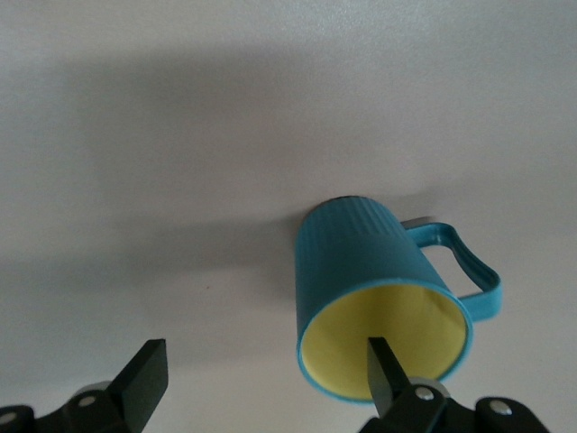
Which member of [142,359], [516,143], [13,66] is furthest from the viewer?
[516,143]

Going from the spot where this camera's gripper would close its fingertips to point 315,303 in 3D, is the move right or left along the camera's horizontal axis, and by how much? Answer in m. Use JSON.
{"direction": "right", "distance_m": 0.021}

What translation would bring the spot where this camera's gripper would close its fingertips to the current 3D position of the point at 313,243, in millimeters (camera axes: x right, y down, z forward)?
(24, -46, 34)

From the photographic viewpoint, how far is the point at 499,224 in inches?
9.54

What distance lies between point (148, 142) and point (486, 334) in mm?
299

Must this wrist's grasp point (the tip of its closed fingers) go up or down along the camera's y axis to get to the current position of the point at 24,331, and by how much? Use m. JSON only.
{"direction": "down", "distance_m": 0.029}

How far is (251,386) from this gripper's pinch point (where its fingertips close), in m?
0.17

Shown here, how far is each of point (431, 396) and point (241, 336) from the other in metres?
0.20

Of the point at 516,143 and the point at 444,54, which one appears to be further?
the point at 516,143

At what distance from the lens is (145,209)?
22.9cm

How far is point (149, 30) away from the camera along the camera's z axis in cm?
18.3

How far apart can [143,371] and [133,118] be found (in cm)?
14.3

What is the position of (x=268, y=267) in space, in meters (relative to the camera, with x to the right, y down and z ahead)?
(-0.016, 0.036, 0.252)

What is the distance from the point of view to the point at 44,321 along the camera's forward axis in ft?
0.88

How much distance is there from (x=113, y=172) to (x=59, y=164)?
0.105 ft

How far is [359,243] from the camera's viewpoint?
174 mm

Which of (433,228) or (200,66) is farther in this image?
(433,228)

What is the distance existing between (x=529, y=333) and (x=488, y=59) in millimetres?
228

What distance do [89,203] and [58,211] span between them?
0.074 feet

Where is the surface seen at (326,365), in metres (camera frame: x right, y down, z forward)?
(0.019, 0.079, 0.187)

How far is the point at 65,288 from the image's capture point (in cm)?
25.4

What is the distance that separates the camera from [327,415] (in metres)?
0.33

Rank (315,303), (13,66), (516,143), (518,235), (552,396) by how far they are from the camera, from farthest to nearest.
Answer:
(552,396)
(518,235)
(516,143)
(13,66)
(315,303)

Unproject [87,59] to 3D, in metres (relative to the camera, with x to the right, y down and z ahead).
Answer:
(-0.110, -0.086, 0.188)

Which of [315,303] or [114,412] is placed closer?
[114,412]

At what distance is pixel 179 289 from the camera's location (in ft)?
0.85

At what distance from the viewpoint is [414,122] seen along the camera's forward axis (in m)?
0.21
